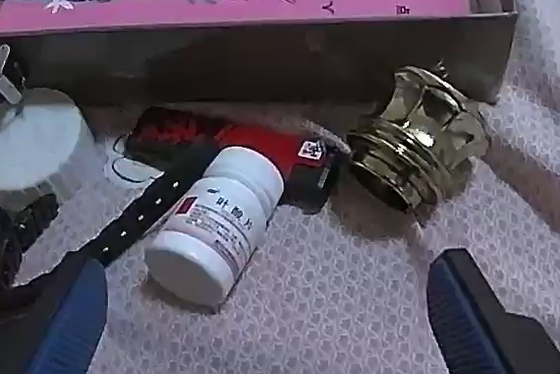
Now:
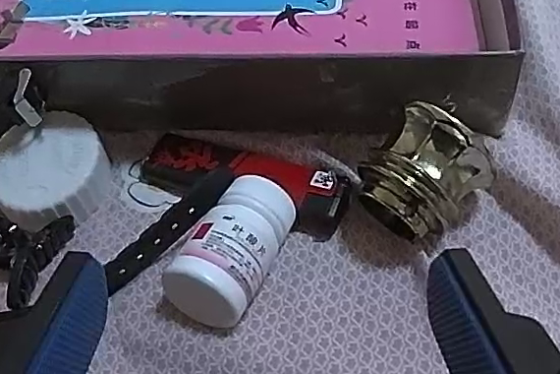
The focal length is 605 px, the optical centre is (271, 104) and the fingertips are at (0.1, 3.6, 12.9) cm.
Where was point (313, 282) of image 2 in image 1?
[303, 256]
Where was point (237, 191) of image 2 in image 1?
[223, 163]
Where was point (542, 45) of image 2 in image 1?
[536, 8]
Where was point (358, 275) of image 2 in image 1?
[349, 248]
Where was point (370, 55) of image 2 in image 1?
[359, 20]
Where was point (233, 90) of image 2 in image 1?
[218, 60]
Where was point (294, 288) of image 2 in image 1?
[283, 263]
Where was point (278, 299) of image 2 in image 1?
[267, 274]
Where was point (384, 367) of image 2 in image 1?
[378, 343]
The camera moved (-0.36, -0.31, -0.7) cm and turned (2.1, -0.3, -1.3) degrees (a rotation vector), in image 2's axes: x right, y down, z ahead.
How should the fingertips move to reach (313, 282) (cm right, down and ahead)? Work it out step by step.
Match in image 1: (303, 256)
Lens distortion: small
Corrected for the turn = (303, 256) rotated by (-2.1, 0.3, 1.3) degrees = (303, 281)
Disparity in x = 303 - 313 = -10 px
Pixels from centre = 303 - 271 = 32 px
Depth = (focal length × move right - pixels from centre × move ahead) / disparity = (605 × (-0.36) - 32 × (-0.7)) / (-10) = (-217.8 - (-22.4)) / (-10) = -195.4 / (-10) = 19.5 cm
Right of the camera = (x - centre x) × depth / focal length = (313 - 271) × 19.5 / 605 = 1.4 cm
Down from the camera = (y - centre y) × depth / focal length = (282 - 104) × 19.5 / 605 = 5.7 cm
From the fingertips = (right, down, depth) - fingertips = (1.4, 5.7, 19.5) - (0.1, 3.6, 12.9) = (1.3, 2.1, 6.6) cm
Between the fingers? no
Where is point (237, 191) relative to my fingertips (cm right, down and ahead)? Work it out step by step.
Match in image 1: (223, 163)
Lens distortion: too large to triangulate
Estimated depth ≈ 19.8 cm
Right of the camera = (x - centre x) × depth / focal length = (237 - 271) × 19.8 / 605 = -1.1 cm
Down from the camera = (y - centre y) × depth / focal length = (191 - 104) × 19.8 / 605 = 2.8 cm
From the fingertips = (right, down, depth) - fingertips = (-1.1, 2.8, 19.8) - (0.1, 3.6, 12.9) = (-1.2, -0.8, 6.9) cm
Between the fingers? no
